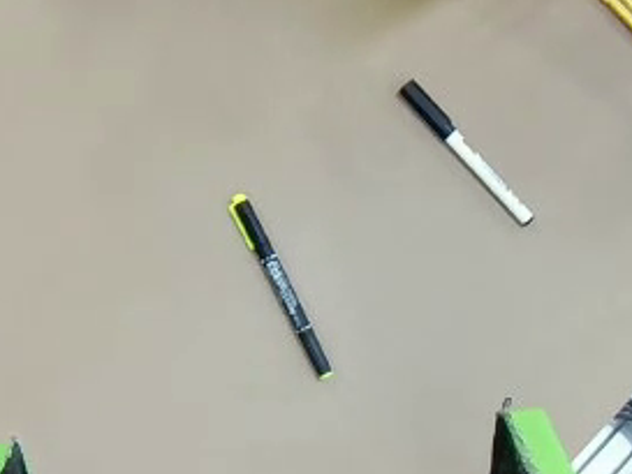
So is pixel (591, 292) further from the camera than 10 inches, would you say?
Yes
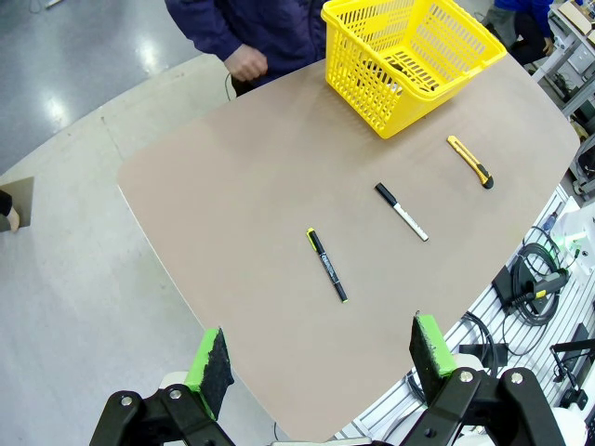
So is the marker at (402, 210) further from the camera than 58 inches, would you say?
No
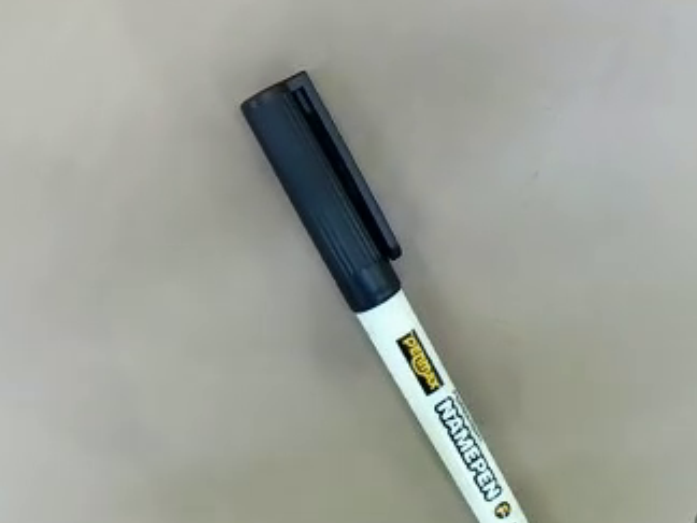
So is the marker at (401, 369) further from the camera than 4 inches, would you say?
Yes
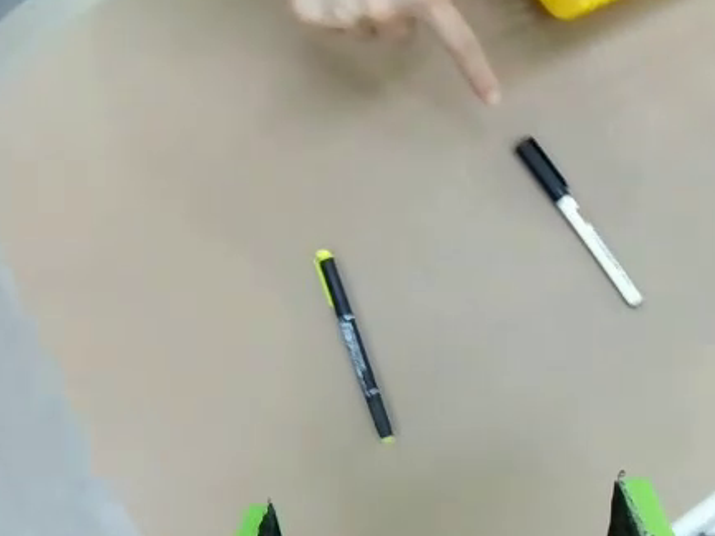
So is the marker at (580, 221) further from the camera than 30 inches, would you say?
No
